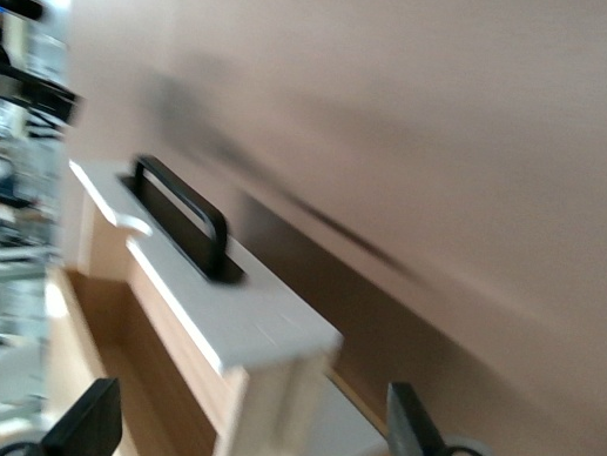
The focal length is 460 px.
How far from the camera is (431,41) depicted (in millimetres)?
331

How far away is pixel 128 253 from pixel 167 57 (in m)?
0.360

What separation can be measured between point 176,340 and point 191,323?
21.4cm

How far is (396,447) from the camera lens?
138 millimetres

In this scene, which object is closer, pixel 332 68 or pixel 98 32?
pixel 332 68

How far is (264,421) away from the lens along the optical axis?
0.262 metres

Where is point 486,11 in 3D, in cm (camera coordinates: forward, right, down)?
(29.7, 11.9, -14.1)

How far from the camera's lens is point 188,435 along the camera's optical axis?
0.408 metres

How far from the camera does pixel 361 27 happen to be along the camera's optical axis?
0.383 metres

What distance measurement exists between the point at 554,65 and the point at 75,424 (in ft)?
0.966

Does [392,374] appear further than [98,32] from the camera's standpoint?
No

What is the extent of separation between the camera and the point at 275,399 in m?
0.258

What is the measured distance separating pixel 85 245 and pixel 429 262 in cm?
35.3

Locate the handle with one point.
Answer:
(186, 216)

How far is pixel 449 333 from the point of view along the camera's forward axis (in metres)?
0.334

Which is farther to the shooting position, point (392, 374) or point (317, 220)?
point (317, 220)

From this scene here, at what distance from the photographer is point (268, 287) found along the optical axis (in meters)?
0.289

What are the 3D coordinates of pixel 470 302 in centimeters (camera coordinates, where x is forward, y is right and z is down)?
(32.0, 11.6, 5.2)
